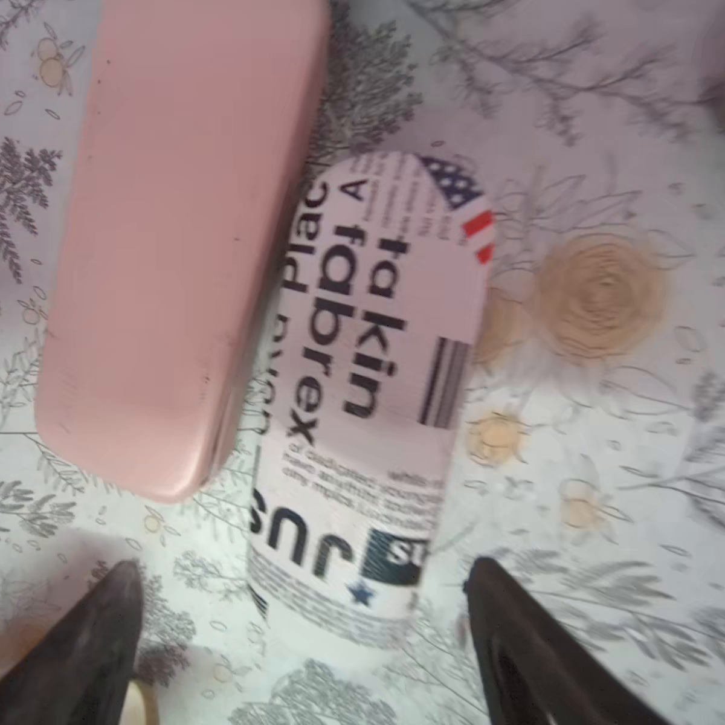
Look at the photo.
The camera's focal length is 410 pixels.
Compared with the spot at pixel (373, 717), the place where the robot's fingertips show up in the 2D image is higher.
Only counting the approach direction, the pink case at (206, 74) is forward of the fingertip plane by 0.078 m.
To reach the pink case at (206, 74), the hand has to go left.
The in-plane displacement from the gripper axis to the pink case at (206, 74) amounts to 0.029 m left and 0.104 m up.
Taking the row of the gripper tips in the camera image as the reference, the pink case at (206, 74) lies above it.
